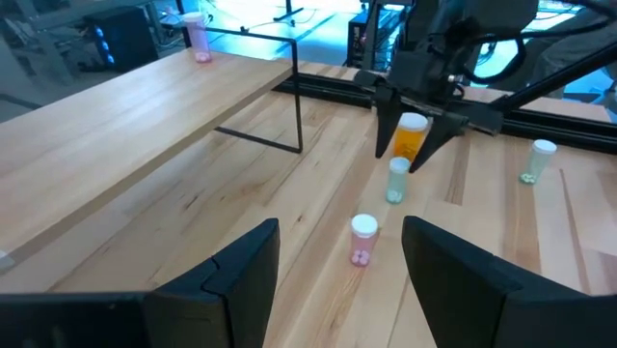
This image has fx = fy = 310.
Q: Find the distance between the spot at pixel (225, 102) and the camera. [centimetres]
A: ~35.3 centimetres.
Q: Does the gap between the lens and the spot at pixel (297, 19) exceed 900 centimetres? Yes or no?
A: No.
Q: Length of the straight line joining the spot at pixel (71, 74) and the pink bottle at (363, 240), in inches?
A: ~139.5 inches.
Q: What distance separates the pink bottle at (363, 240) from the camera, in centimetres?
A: ~32.3 centimetres.
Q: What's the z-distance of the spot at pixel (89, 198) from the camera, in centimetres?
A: ~23.4 centimetres.
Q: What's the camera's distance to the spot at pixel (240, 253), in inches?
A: ~3.0 inches.
